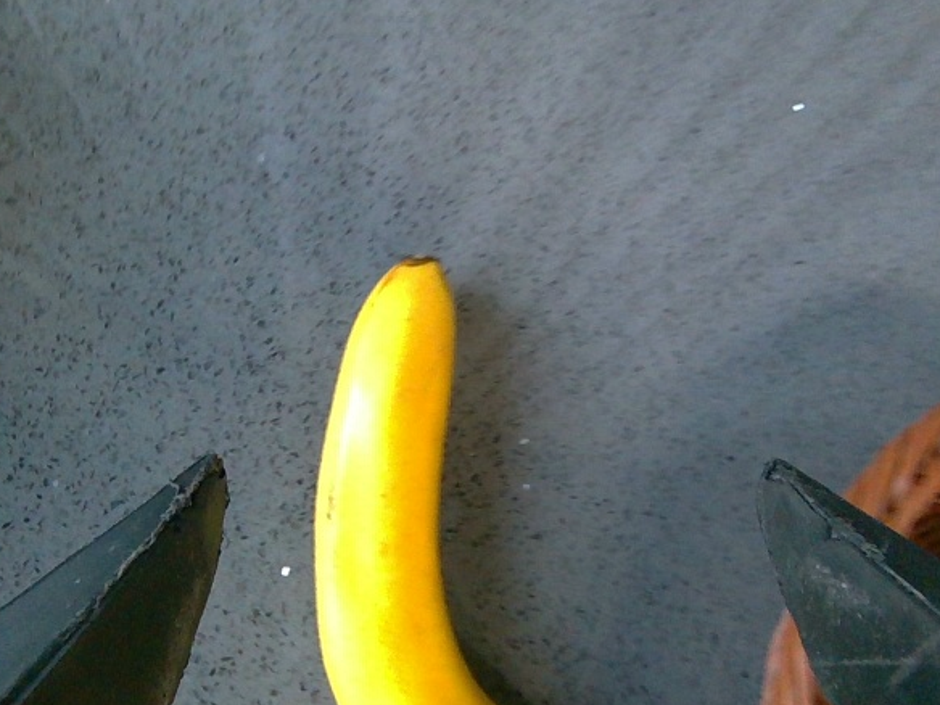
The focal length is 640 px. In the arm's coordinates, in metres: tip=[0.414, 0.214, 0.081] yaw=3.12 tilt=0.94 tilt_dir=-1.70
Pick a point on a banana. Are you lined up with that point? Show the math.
Banana: pixel (391, 654)
Spot straight below the gripper: (413, 537)
Error right in the image ≈ -0.005 m
Error up in the image ≈ -0.031 m
Image right, in the arm's axes = (cos(yaw), sin(yaw)) = (cos(3.12), sin(3.12)) = (-1.000, 0.022)
Image up, in the arm's axes = (-sin(yaw), cos(yaw)) = (-0.022, -1.000)
Move = error right × image right + error up × image up = -0.005 × (-1.000, 0.022) + (-0.031) × (-0.022, -1.000) = (0.006, 0.031) m
Target = tip + move = (0.414, 0.214) + (0.006, 0.031) = (0.420, 0.245) m
Distance to move = √(0.006² + 0.031²) = 0.032 m
Lined up (within 0.02 m)? 0.032 ≥ 0.02, so no
